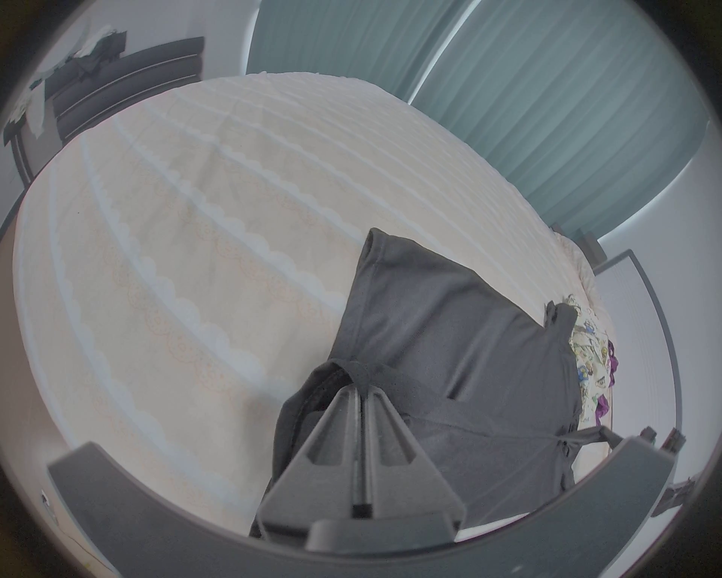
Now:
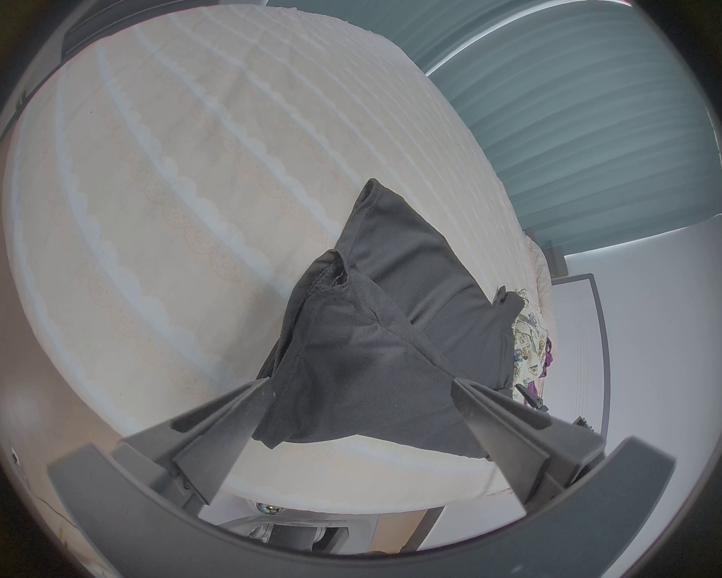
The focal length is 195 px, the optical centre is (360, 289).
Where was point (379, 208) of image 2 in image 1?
[387, 262]
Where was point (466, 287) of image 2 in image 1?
[513, 320]
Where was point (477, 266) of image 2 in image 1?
[518, 288]
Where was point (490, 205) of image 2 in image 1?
[511, 214]
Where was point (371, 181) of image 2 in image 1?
[372, 232]
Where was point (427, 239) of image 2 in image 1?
[454, 280]
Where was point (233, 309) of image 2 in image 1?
[227, 422]
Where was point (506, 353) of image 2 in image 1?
[569, 376]
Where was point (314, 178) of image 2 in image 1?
[303, 246]
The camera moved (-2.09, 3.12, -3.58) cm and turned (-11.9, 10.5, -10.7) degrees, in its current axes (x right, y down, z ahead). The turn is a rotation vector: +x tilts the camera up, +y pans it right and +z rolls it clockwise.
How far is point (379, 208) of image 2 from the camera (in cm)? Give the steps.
Same point in image 1: (387, 262)
Lens distortion: small
Without the rotation = (387, 262) rotated by (11.9, -10.5, 10.7) degrees = (360, 222)
Disparity in x = 360 - 379 = -19 px
Pixels from centre = 360 - 360 = 0 px
Depth = (focal length * move right - pixels from centre * move ahead) / disparity = (195 * (-2.09) - 0 * (-3.58)) / (-19) = (-407.55 - 0) / (-19) = -407.55 / (-19) = 21.4 cm
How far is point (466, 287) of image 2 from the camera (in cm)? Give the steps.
Same point in image 1: (513, 320)
Lens distortion: too large to triangulate
Depth ~ 32.2 cm
